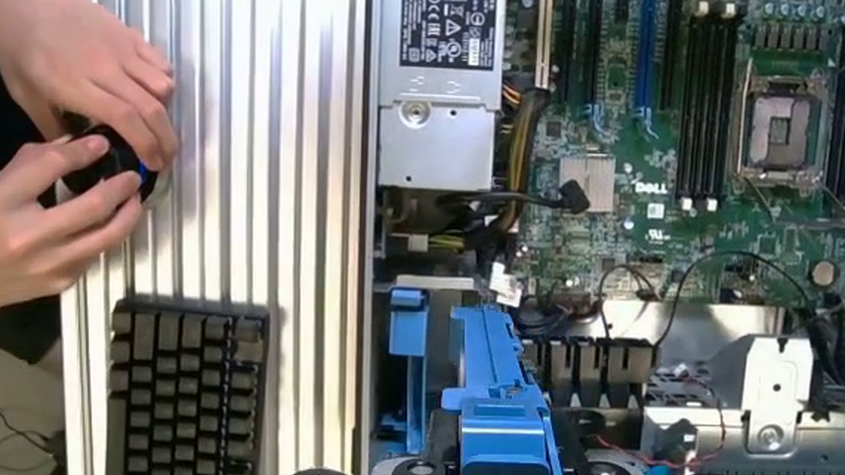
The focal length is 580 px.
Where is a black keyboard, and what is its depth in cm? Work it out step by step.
Pixel: (182, 412)
Edge pixels: (108, 430), (260, 440)
Span in pixels = √((260 − 108)² + (440 − 430)²) = 152 px
True span ≈ 12.3 cm
Distance = focal length × true span / span in pixels = 580 × 12.3 / 152 = 46.9 cm
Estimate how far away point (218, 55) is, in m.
0.47
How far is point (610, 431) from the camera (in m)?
0.41
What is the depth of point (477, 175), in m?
0.32
